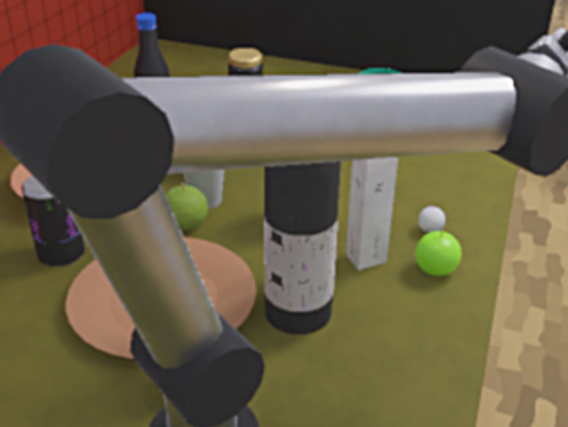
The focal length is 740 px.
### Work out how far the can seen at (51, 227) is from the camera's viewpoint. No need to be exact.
approx. 39 in

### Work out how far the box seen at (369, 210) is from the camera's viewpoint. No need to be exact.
approx. 39 in

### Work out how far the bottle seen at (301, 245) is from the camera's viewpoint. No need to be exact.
approx. 34 in

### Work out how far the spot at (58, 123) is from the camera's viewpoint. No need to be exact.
approx. 18 in

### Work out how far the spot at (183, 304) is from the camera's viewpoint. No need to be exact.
approx. 24 in

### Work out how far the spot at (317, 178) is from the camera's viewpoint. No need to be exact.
approx. 32 in

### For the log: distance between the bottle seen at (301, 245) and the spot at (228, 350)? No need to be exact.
approx. 9 in

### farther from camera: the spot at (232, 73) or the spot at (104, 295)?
the spot at (232, 73)

